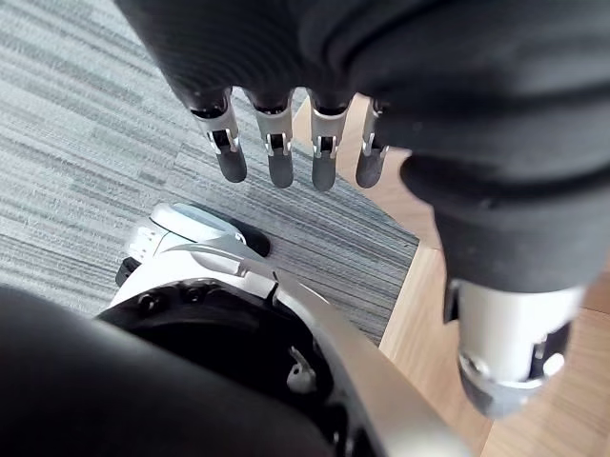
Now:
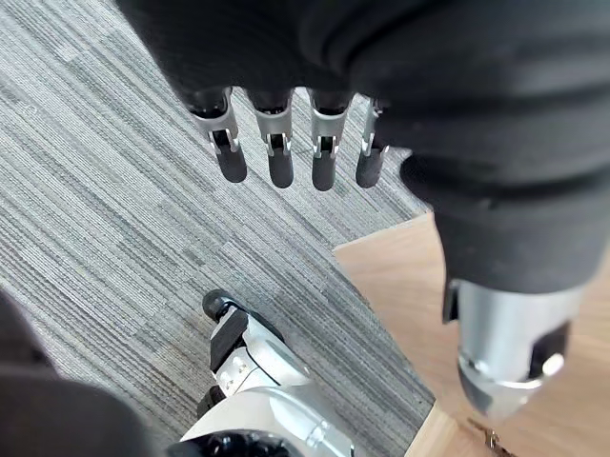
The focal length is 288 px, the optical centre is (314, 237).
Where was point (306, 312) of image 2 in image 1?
[282, 200]
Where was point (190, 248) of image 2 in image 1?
[144, 171]
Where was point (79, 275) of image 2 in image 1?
[50, 227]
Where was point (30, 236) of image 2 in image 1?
out of view
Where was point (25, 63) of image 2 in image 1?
out of view
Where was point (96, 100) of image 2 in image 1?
out of view
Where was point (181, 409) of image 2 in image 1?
hidden
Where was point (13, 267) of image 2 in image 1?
out of view
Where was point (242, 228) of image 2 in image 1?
[188, 135]
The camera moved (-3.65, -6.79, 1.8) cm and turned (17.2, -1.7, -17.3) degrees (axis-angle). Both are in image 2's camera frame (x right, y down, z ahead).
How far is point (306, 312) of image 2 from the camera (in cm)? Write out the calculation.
Match in image 1: (282, 200)
Lens distortion: small
Corrected for the turn = (282, 200) rotated by (-17.2, 1.7, 17.3) degrees = (290, 279)
Disparity in y = 279 - 312 = -33 px
Pixels from centre = 279 - 237 = 42 px
Depth = (focal length * move down - pixels from centre * move ahead) / disparity = (288 * (-6.79) - 42 * 1.8) / (-33) = (-1955.52 - 75.6) / (-33) = -2031.12 / (-33) = 61.5 cm
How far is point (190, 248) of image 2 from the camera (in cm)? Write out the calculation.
Match in image 1: (144, 171)
Lens distortion: small
Corrected for the turn = (144, 171) rotated by (-17.2, 1.7, 17.3) degrees = (176, 214)
Disparity in y = 214 - 248 = -34 px
Pixels from centre = 214 - 237 = -23 px
Depth = (focal length * move down - pixels from centre * move ahead) / disparity = (288 * (-6.79) - (-23) * 1.8) / (-34) = (-1955.52 - (-41.4)) / (-34) = -1914.12 / (-34) = 56.3 cm
